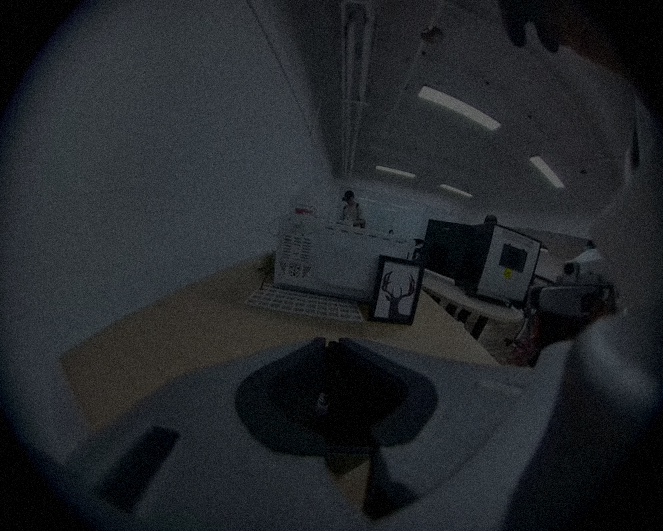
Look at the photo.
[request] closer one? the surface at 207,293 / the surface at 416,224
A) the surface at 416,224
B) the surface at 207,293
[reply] B
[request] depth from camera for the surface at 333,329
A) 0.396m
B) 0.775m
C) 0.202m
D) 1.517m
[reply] A
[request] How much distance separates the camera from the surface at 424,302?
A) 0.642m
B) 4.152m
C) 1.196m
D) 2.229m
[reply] A
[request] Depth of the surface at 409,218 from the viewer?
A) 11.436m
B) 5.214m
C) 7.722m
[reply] B
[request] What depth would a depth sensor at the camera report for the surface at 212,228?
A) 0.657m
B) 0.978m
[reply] A
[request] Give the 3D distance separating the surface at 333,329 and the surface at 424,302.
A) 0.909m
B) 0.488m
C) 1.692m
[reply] B
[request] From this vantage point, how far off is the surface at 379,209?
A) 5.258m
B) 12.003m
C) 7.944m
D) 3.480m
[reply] A
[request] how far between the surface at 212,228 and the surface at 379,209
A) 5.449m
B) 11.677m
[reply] A
